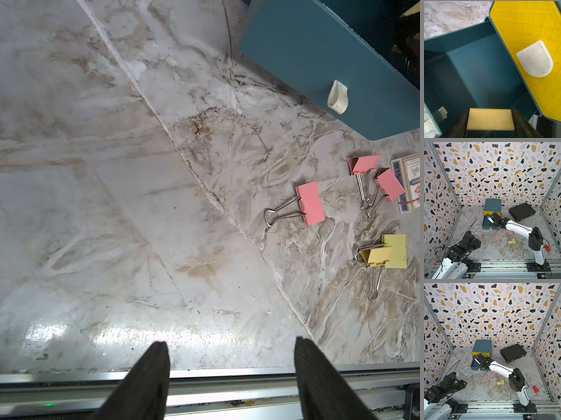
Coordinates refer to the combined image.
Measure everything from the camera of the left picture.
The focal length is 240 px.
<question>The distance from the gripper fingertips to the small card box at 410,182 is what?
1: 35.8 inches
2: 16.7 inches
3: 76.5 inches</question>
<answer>2</answer>
